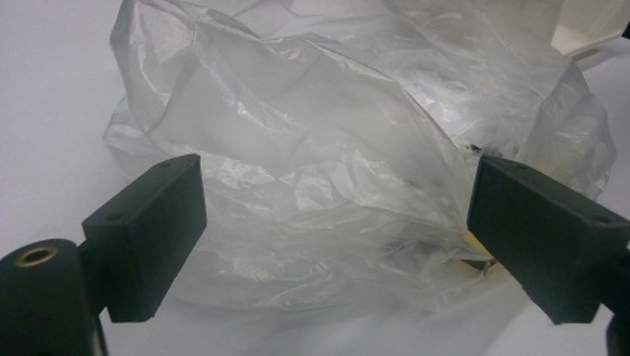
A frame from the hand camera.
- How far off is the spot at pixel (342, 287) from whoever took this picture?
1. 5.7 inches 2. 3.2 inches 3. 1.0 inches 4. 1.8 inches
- 1
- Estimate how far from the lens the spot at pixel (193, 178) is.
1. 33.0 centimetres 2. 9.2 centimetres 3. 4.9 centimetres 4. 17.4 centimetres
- 2
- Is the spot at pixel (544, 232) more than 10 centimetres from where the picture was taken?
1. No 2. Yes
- 1
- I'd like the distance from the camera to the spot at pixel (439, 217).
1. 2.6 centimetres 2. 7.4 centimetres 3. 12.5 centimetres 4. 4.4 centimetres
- 3
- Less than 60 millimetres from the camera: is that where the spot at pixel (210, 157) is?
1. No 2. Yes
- 1
